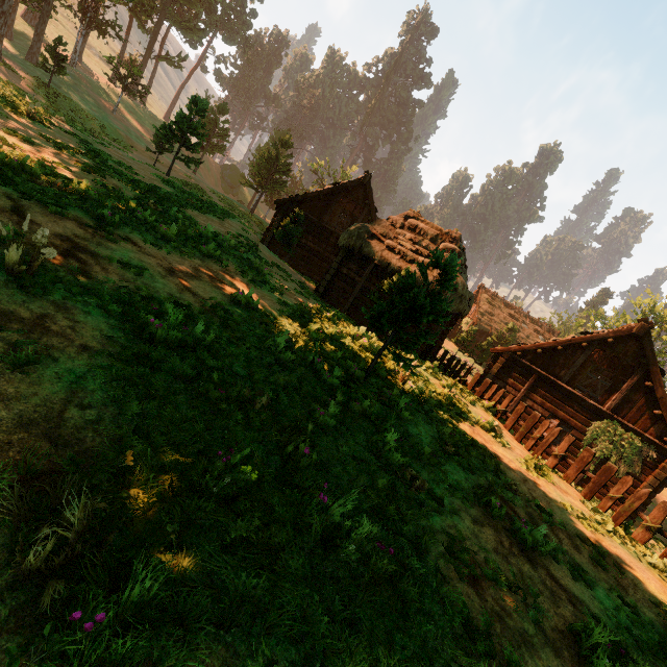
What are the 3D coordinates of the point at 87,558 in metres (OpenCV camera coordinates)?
(-1.56, 1.43, 2.12)

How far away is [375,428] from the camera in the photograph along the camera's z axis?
626 centimetres

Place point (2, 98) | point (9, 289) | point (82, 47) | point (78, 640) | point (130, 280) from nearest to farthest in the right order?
point (78, 640) < point (9, 289) < point (130, 280) < point (2, 98) < point (82, 47)

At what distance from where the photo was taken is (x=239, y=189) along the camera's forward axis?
5806cm

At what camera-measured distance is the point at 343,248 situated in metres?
17.5

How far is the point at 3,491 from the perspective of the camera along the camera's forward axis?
204 centimetres

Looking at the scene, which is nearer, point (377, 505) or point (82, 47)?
point (377, 505)

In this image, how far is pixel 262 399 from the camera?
4707 millimetres

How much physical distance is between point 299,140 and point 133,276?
76.5 meters

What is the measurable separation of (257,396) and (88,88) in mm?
45538

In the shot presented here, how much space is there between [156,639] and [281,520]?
4.37 ft

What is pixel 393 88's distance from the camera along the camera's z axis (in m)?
77.2

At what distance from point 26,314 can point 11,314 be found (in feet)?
0.45

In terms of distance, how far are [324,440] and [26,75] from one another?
35.6 meters

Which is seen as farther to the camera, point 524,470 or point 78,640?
point 524,470

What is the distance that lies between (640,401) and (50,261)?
21.4 metres

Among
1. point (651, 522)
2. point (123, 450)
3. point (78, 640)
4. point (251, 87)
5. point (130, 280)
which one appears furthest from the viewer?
point (251, 87)

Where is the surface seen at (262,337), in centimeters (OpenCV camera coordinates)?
(-154, 8, 719)

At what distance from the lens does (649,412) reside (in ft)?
49.3

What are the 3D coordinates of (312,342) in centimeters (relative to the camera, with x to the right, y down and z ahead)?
(-56, 23, 880)

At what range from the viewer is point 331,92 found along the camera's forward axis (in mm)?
75375

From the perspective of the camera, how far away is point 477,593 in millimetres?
3836
